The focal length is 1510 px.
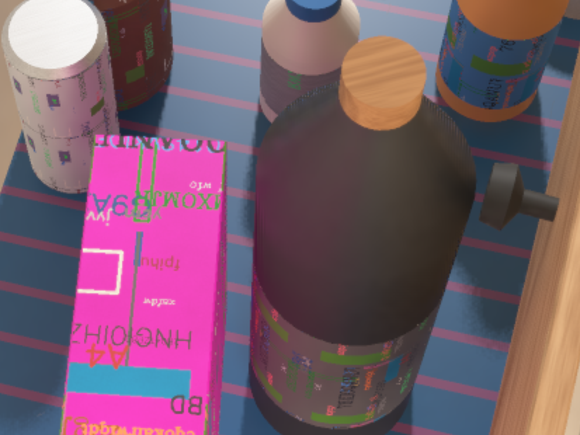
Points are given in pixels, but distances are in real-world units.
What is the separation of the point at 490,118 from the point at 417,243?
314mm

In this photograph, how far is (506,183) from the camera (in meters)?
0.59

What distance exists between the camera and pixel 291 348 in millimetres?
685

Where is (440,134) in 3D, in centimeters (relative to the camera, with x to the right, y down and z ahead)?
(5.7, -3.2, 57.6)

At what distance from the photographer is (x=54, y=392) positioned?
80.5 cm

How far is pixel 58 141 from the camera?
0.80 m

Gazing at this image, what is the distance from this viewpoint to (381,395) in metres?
0.73

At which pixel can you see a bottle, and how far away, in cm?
(504, 16), 79.3 cm

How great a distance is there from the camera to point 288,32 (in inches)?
31.52

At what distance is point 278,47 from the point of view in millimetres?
808

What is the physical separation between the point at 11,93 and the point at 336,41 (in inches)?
20.97

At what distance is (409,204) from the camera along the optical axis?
57.2 cm

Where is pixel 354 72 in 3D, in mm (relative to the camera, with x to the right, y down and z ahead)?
(23, -52, 536)
